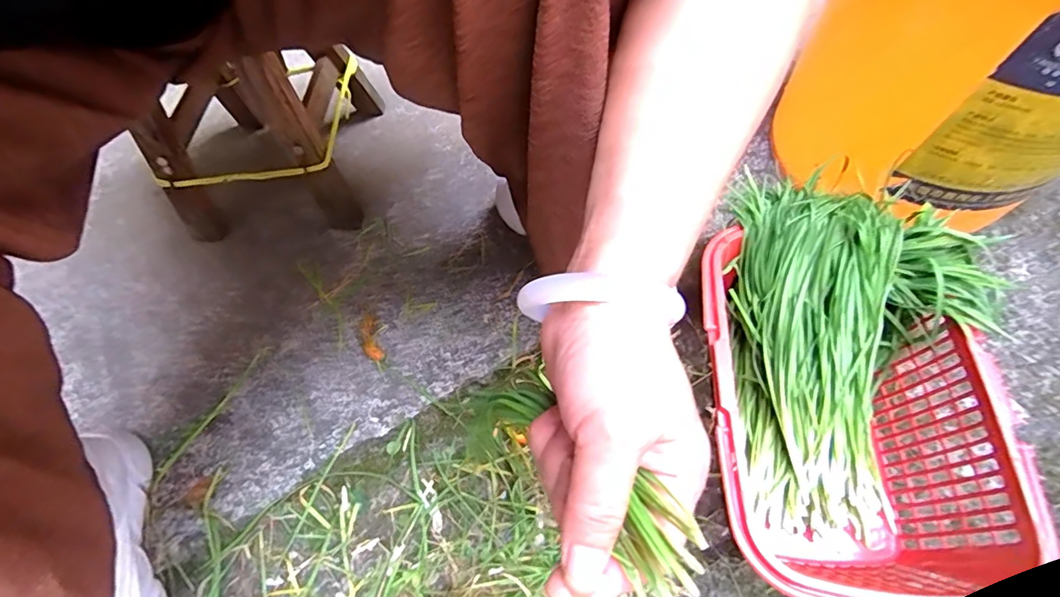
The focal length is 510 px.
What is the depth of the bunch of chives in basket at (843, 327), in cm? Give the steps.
Edge pixels: (866, 195), (866, 546)
Physical span: about 29.1 cm
Span in the image = 546 - 195 = 351 px
Depth = focal length * physical span / span in the image = 510 * 29.1 / 351 = 42.3 cm
